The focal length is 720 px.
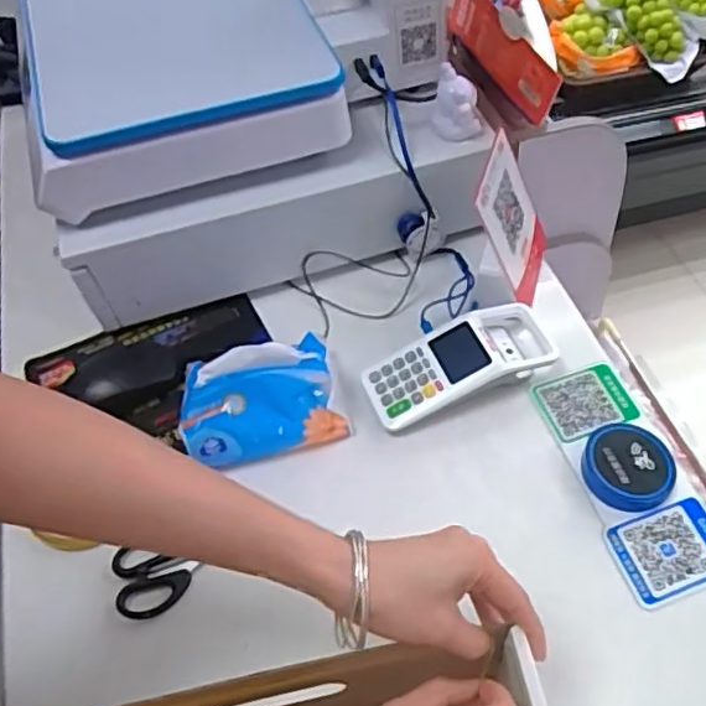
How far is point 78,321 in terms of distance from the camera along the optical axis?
88.3 cm

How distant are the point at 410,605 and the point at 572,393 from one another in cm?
32.4

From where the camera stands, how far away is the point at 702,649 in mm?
486

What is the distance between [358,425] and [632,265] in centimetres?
129.4

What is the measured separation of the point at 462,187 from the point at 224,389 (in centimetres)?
31.5

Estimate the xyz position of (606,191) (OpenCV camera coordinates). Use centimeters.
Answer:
(28.7, -17.8, 76.2)

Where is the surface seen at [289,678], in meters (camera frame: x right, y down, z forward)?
(-0.032, 0.192, 0.429)

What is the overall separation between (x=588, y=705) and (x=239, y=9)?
26.47 inches

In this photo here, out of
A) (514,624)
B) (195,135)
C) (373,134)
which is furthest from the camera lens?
(373,134)

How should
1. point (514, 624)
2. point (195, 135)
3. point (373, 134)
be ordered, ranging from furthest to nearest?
point (373, 134)
point (195, 135)
point (514, 624)

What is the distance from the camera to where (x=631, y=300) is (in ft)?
5.427

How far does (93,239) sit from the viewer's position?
65.0 cm

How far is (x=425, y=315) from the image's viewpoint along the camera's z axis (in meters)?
0.685

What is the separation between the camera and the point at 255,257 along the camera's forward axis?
0.709m

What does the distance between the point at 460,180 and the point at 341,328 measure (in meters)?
0.190

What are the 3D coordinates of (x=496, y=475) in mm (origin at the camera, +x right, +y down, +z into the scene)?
(128, 105, 600)

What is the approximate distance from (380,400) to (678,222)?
1.406m

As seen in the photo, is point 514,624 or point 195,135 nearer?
point 514,624

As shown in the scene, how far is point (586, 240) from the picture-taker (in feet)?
2.604

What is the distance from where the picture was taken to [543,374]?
641 millimetres

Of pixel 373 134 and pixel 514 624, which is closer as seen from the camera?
pixel 514 624

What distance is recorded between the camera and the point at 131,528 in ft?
1.244
